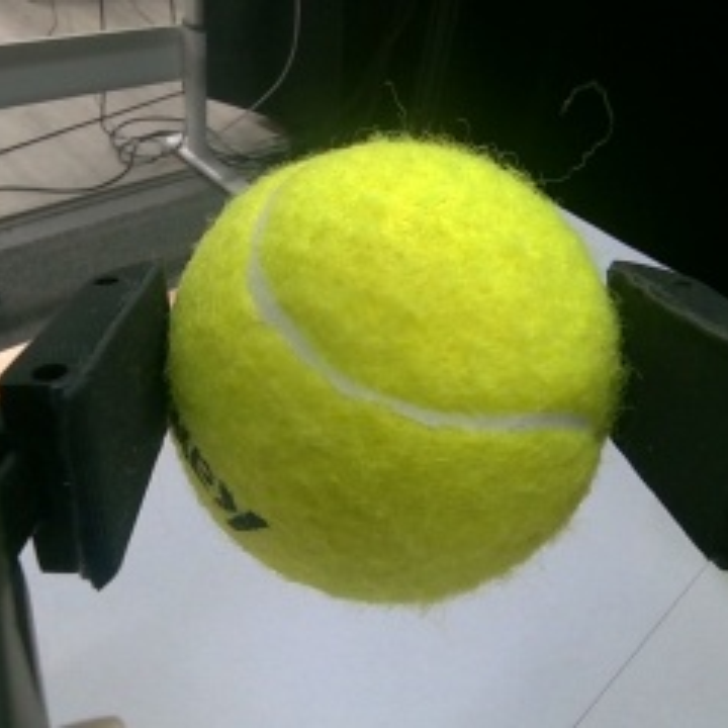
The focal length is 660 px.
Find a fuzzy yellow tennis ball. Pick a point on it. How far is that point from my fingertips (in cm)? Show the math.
Where the fingertips would meet: pixel (371, 335), depth ≈ 10.8 cm
Fuzzy yellow tennis ball: pixel (392, 332), depth ≈ 6.3 cm
Forward = object depth - fingertip depth = 6.3 - 10.8 = -4.5 cm
Right of the fingertips ≈ 0.0 cm
Down from the fingertips ≈ 0.2 cm
Total distance = √(forward² + right² + down²) = √((-4.5)² + 0.0² + 0.2²) = 4.5 cm
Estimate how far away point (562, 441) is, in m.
0.070
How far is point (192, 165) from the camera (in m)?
2.017
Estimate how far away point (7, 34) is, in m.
2.626
